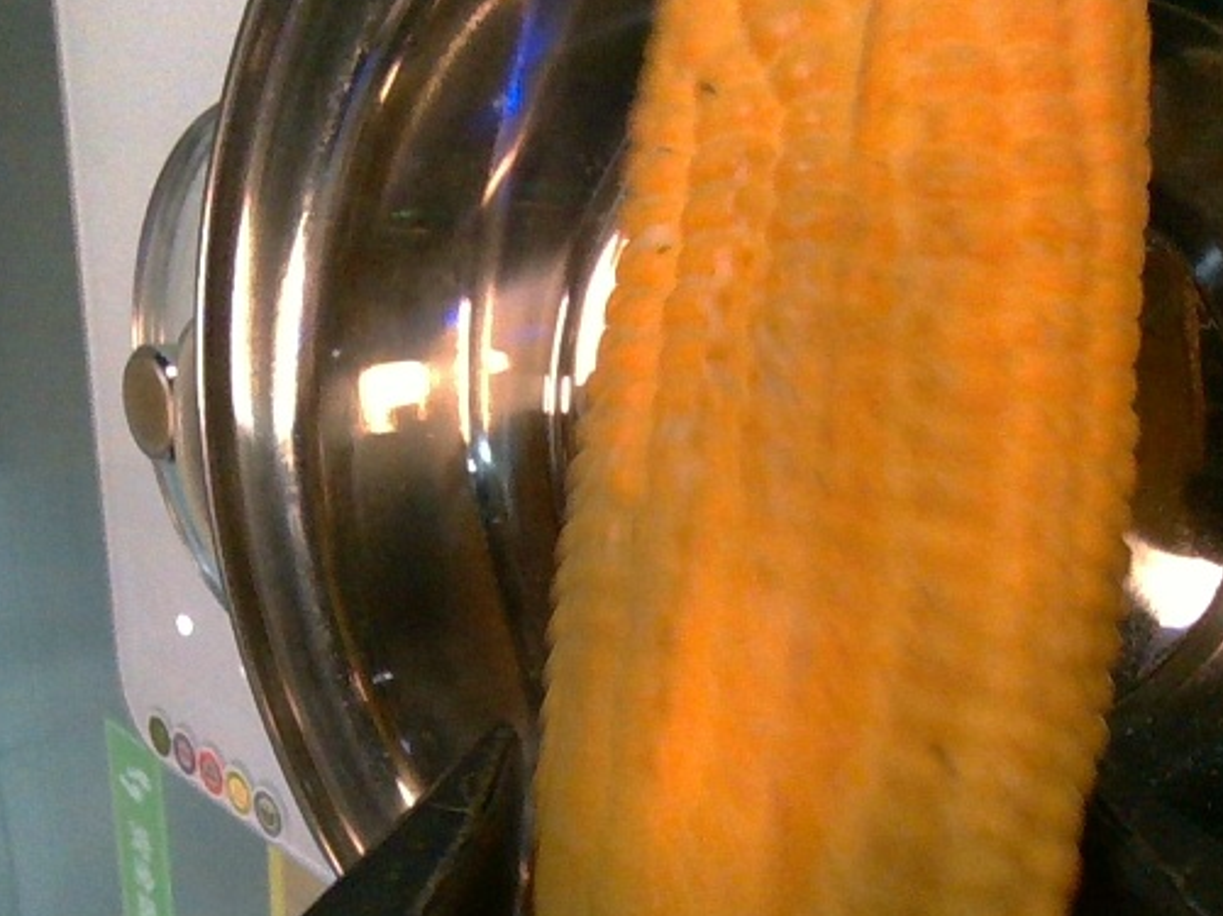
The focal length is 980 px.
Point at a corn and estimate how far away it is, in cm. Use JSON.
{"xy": [853, 477], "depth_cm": 7.1}
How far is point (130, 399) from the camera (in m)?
0.376
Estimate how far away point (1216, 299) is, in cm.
16.9
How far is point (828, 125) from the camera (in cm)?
7.4
